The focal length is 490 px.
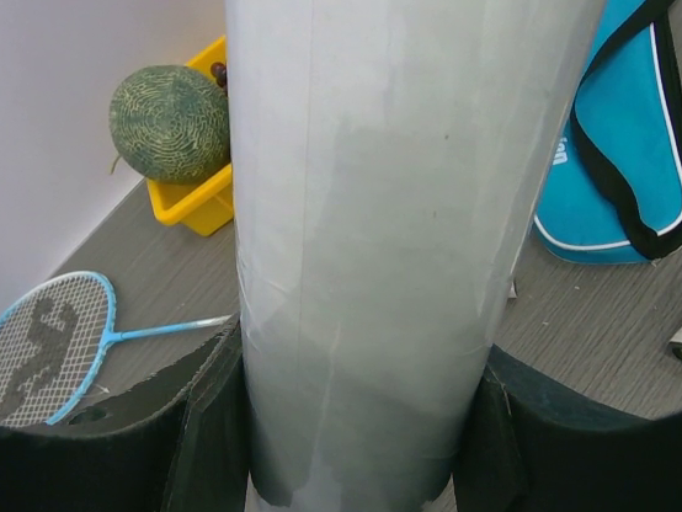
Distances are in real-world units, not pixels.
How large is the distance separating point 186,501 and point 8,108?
24.82 inches

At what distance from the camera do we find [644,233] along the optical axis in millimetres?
310

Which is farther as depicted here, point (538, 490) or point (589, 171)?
point (589, 171)

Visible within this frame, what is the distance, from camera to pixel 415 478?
0.101 m

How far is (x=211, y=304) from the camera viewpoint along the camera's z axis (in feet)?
1.588

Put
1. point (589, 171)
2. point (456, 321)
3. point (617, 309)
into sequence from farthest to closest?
point (589, 171)
point (617, 309)
point (456, 321)

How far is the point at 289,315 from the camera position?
84 millimetres

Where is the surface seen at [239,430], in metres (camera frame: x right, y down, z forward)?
(-0.023, 0.039, 0.108)

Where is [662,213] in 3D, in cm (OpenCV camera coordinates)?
(21.6, -2.9, 31.3)

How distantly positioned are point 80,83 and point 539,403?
0.659 metres

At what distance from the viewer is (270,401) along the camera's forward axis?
0.099m

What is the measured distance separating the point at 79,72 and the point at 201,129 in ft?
0.766

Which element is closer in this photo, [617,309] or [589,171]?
[617,309]

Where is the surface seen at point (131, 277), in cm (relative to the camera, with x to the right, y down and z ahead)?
(-24.0, 2.5, 56.2)

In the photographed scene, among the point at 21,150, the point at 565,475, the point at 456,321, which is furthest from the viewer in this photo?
the point at 21,150

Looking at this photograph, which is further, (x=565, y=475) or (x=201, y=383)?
(x=201, y=383)

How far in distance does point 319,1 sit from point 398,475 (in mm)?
87

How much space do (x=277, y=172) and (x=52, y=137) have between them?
63.8cm

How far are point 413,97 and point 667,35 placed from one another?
45.6 cm

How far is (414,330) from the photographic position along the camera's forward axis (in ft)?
0.260

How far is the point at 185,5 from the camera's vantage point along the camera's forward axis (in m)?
0.621

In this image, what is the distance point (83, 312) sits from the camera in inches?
21.98

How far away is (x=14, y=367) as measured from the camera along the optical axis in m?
0.569
